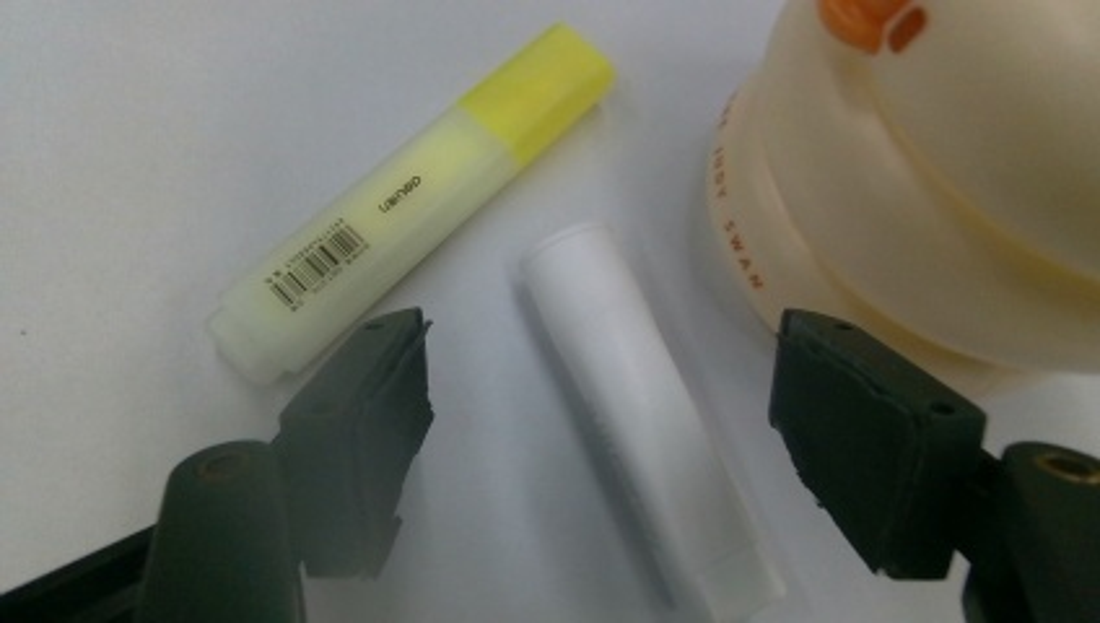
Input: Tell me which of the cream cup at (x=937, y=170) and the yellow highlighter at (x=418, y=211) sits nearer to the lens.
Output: Of the yellow highlighter at (x=418, y=211) and the cream cup at (x=937, y=170), the one nearer the lens is the cream cup.
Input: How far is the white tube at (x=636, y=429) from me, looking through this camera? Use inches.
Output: The depth of the white tube at (x=636, y=429) is 4.7 in.
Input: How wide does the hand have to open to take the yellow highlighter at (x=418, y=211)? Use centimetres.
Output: The width of the yellow highlighter at (x=418, y=211) is 2.3 cm.
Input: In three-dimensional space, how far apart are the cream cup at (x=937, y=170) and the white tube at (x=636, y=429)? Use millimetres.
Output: The estimated distance from the white tube at (x=636, y=429) to the cream cup at (x=937, y=170) is 71 mm.
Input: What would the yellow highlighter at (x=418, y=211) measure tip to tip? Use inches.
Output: The span of the yellow highlighter at (x=418, y=211) along its longest direction is 4.7 in.
